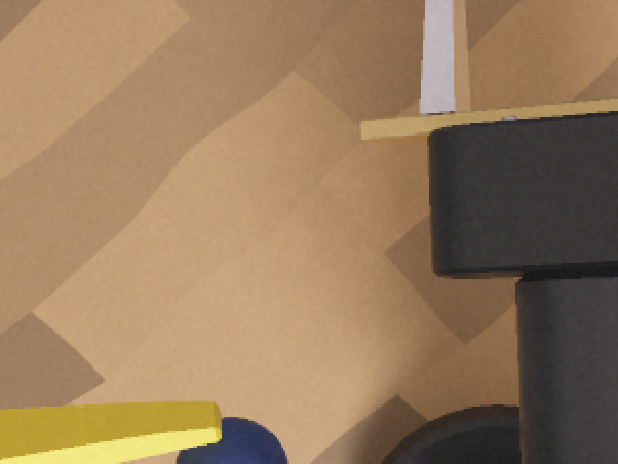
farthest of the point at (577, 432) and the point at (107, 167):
point at (107, 167)
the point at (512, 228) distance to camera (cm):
45.0
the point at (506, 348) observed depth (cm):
75.7
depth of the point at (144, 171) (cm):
75.6
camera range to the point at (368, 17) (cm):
74.6
